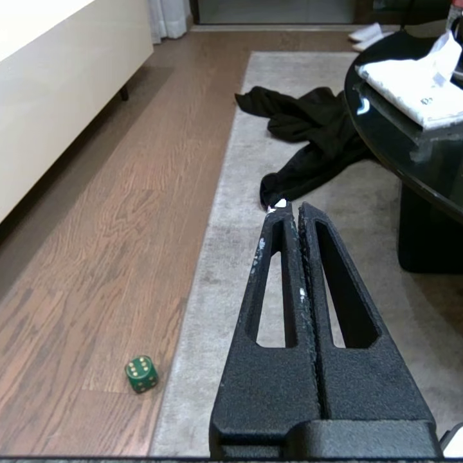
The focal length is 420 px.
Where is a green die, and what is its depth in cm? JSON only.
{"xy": [141, 372], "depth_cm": 76.1}
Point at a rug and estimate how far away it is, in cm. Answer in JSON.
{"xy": [438, 307], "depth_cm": 88.4}
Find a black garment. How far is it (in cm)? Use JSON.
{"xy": [309, 118], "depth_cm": 134.5}
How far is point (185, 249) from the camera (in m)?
1.05
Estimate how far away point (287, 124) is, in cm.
138.6
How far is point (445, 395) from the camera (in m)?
0.75
